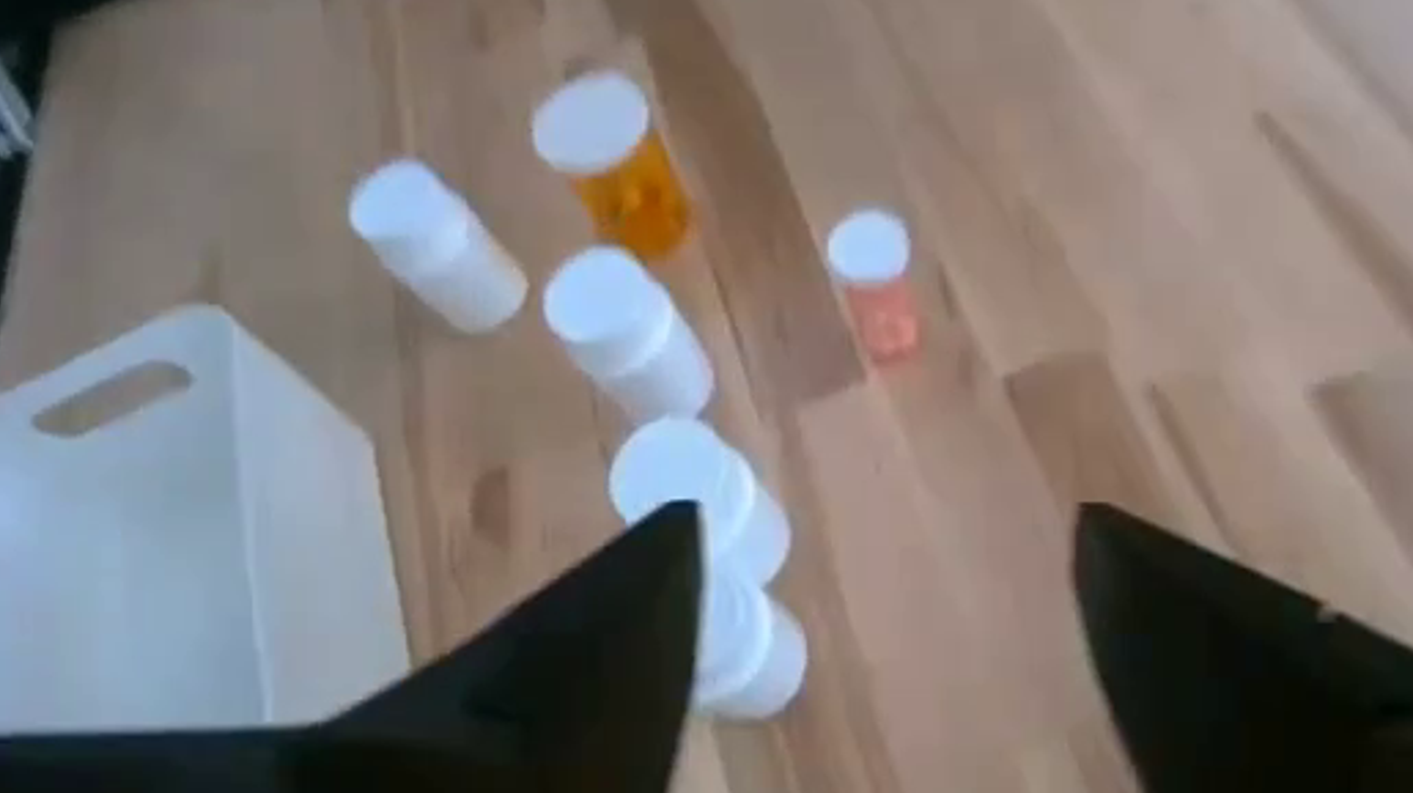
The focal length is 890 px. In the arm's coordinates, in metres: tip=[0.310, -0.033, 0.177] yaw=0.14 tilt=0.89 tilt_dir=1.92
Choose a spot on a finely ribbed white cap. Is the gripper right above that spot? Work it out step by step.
Finely ribbed white cap: at (591, 119)
Where the gripper would land: (1004, 734)
Gap right in the image ≈ -0.126 m
Gap up in the image ≈ 0.211 m
Image right, in the arm's axes = (cos(yaw), sin(yaw)) = (cos(0.14), sin(0.14)) = (0.990, 0.140)
Image up, in the arm's axes = (-sin(yaw), cos(yaw)) = (-0.140, 0.990)
Move = gap right · image right + gap up · image up = -0.126 · (0.990, 0.140) + 0.211 · (-0.140, 0.990) = (-0.154, 0.191) m
Target = tip + move = (0.310, -0.033) + (-0.154, 0.191) = (0.156, 0.158) m
Distance to move = √((-0.154)² + 0.191²) = 0.245 m
Lined up (within 0.02 m)? 0.245 ≥ 0.02, so no
